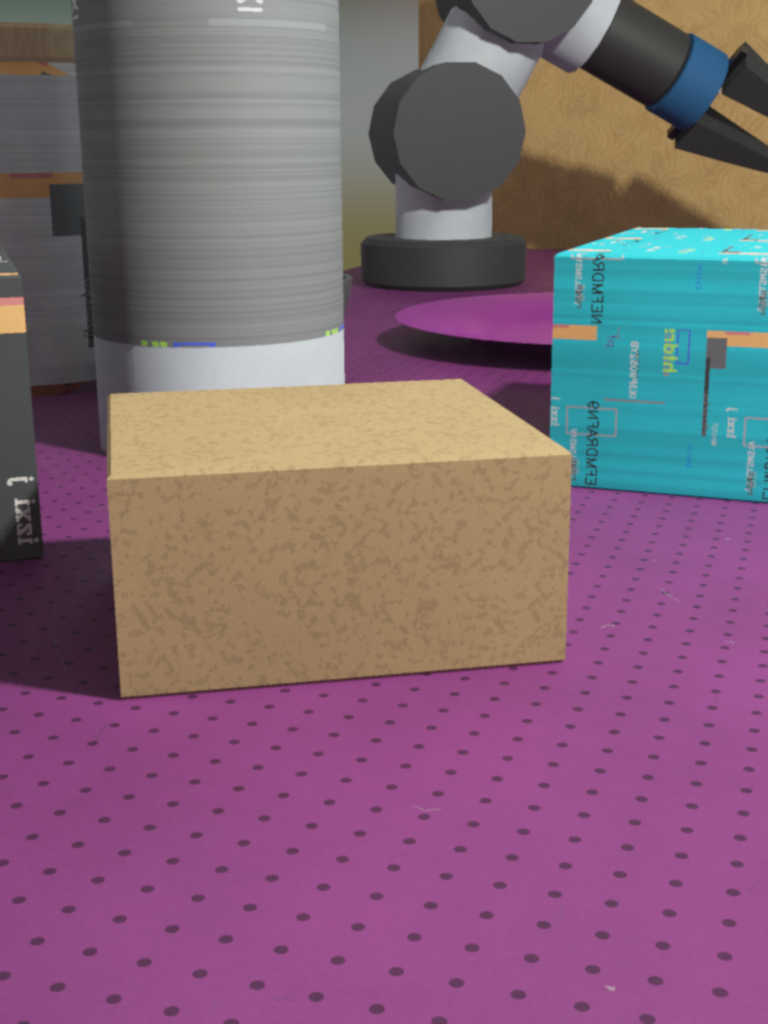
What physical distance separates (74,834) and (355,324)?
1.955ft

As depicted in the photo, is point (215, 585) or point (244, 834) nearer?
point (244, 834)

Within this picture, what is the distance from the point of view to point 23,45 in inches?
20.64

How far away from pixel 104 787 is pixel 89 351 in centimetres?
37.0

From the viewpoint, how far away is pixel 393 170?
967 mm

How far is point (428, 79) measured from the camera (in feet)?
2.98

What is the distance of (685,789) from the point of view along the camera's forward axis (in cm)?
21.9

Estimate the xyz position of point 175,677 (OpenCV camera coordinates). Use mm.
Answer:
(-40, 32, 256)

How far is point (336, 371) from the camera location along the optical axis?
0.46 metres

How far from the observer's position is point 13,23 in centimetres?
52.3

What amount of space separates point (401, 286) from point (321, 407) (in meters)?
0.66

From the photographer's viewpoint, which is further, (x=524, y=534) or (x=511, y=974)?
(x=524, y=534)

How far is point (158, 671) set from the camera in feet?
0.84

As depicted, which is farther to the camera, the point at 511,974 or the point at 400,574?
the point at 400,574

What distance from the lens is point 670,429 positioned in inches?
15.49

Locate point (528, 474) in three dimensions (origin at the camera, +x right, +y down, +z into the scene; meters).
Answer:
(0.028, -0.007, 0.259)

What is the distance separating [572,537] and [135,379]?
0.16 meters
